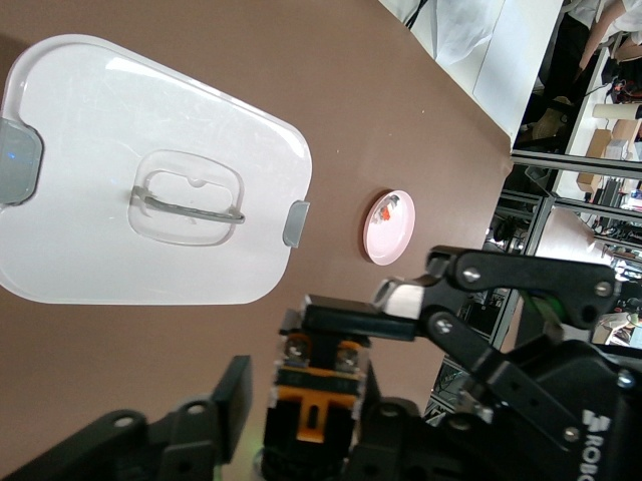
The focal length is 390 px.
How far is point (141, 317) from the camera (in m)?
0.571
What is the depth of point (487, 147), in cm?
119.6
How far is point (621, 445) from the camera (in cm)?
11.8
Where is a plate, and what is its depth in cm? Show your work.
Location: (388, 227)
Edges: (380, 265), (397, 190)
Size in the image = √((397 - 380)² + (265 - 190)²) = 77 px
True size ≈ 18.4 cm
Depth = focal length · true size / size in the image = 390 · 18.4 / 77 = 93.2 cm
